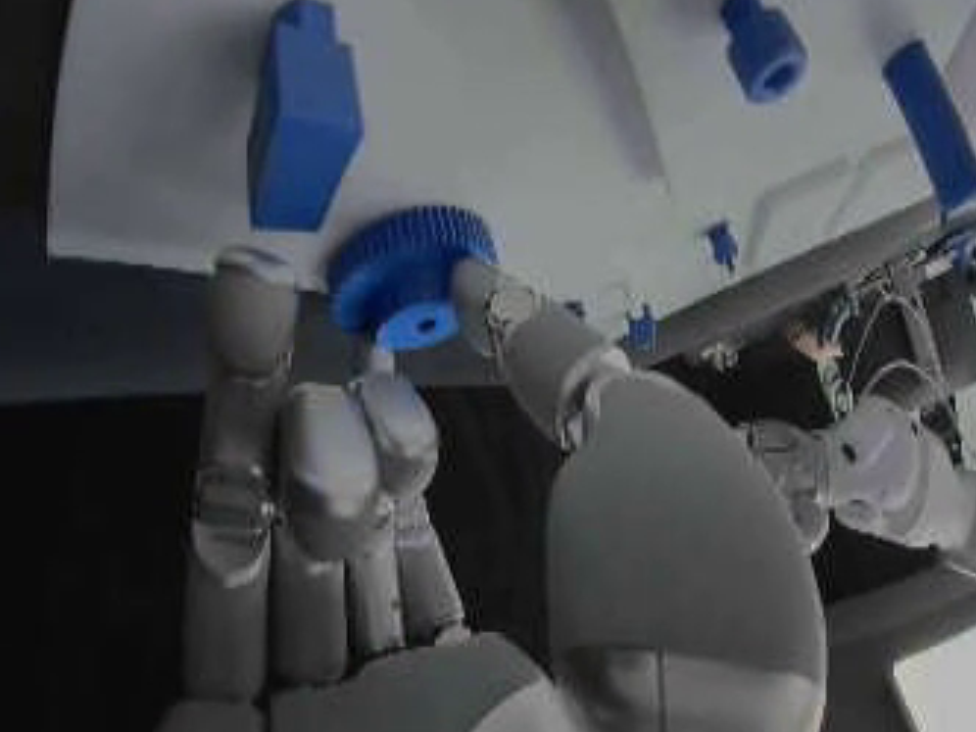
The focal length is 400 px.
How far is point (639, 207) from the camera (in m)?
0.147
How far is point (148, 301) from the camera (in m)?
0.118
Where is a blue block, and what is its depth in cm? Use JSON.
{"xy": [307, 124], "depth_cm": 4.5}
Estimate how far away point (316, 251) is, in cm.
11.9
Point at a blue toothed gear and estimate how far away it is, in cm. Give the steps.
Pixel: (392, 280)
Edges: (373, 332), (443, 207)
Size in the image = sqrt((443 - 373)**2 + (332 - 207)**2) = 143 px
Physical size ~ 4.3 cm
Depth = focal length * physical size / size in the image = 400 * 4.3 / 143 = 12.0 cm
